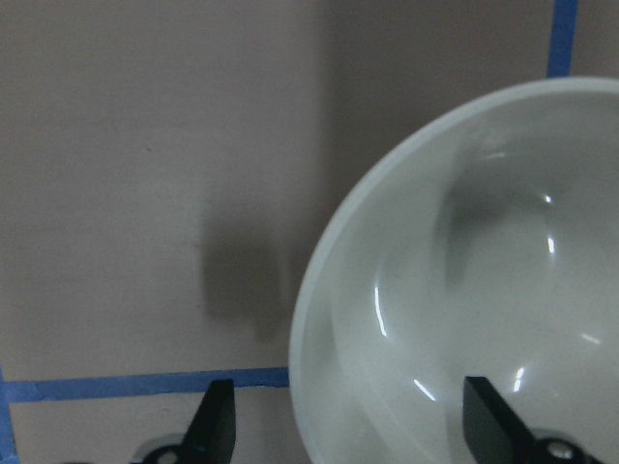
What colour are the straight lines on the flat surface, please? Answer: The straight lines are blue.
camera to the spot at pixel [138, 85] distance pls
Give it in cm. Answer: 17.0 cm
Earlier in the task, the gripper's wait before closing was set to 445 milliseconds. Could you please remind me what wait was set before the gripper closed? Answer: 445 milliseconds
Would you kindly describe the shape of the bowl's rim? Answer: The bowl's rim is round.
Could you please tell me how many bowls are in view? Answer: One bowl
